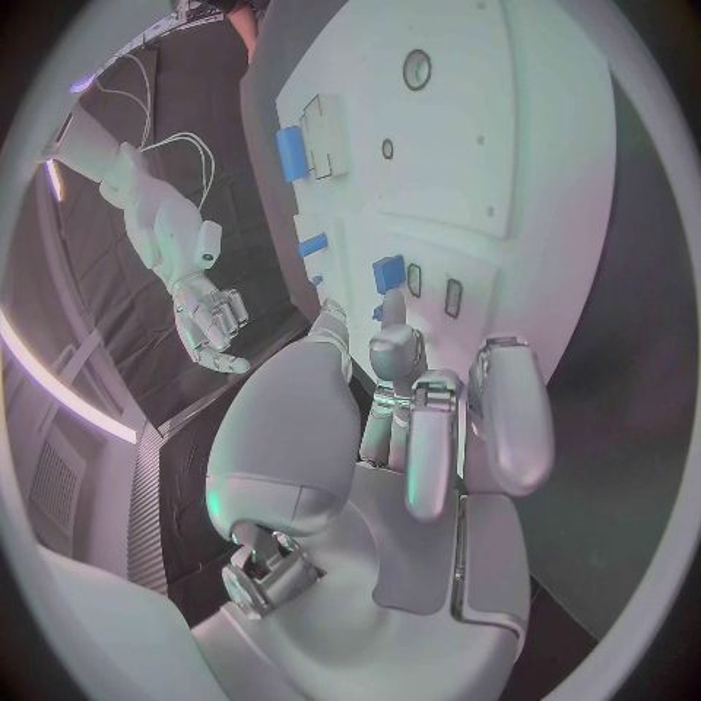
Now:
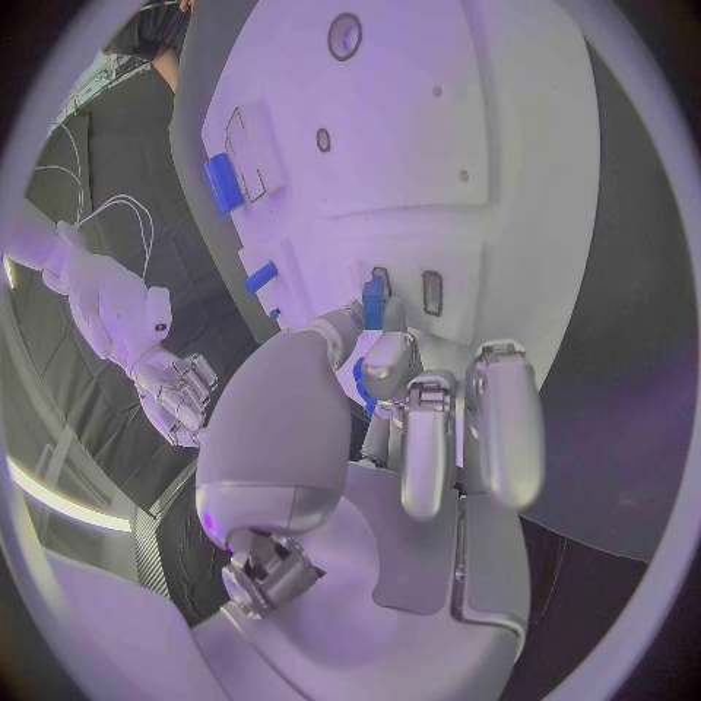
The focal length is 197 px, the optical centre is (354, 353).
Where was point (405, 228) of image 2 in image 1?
[440, 239]
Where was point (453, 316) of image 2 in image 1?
[467, 321]
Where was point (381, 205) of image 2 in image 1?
[424, 216]
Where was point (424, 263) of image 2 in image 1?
[450, 272]
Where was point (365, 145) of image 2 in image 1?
[419, 164]
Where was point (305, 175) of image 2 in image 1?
[367, 172]
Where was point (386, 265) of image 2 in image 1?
[420, 264]
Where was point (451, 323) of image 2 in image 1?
[465, 326]
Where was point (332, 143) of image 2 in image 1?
[394, 154]
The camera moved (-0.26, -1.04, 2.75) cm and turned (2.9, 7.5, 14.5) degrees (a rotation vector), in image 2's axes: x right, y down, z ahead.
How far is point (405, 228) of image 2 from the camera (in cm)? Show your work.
In image 1: (440, 239)
Lens distortion: too large to triangulate
Depth by eye ~ 10.2 cm
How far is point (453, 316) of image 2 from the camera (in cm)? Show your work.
In image 1: (467, 321)
Lens distortion: too large to triangulate
Depth by eye ~ 10.7 cm
